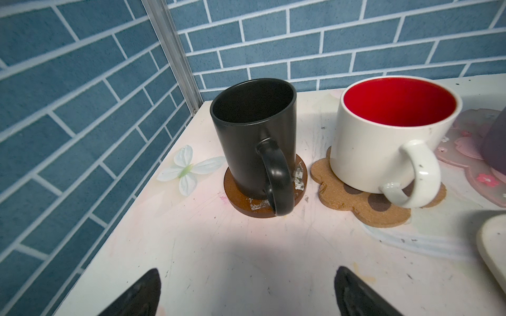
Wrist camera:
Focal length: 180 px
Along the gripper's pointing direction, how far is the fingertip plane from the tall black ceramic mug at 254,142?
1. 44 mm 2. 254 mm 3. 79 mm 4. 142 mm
3.

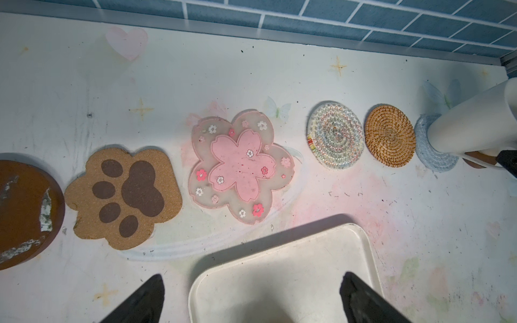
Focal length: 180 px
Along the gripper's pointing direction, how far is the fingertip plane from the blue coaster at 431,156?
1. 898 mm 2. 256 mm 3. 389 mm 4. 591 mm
2.

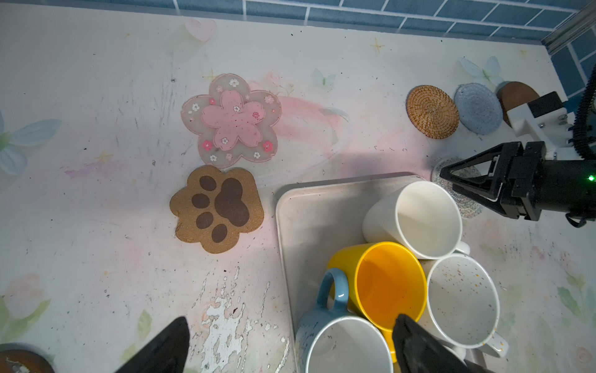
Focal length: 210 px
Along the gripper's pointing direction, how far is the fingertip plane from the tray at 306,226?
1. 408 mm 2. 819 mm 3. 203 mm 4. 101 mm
3.

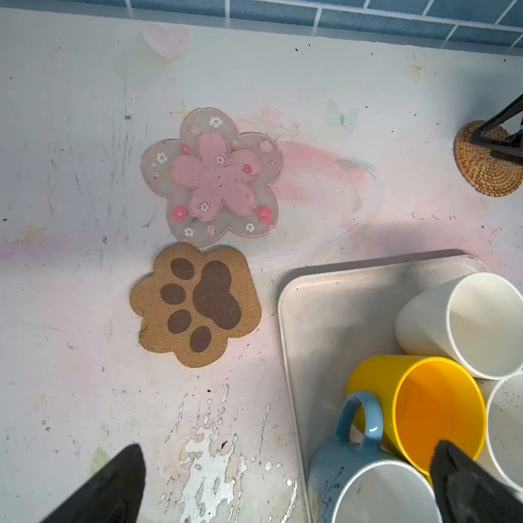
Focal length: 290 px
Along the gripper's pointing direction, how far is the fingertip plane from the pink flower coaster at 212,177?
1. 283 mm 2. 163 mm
1.

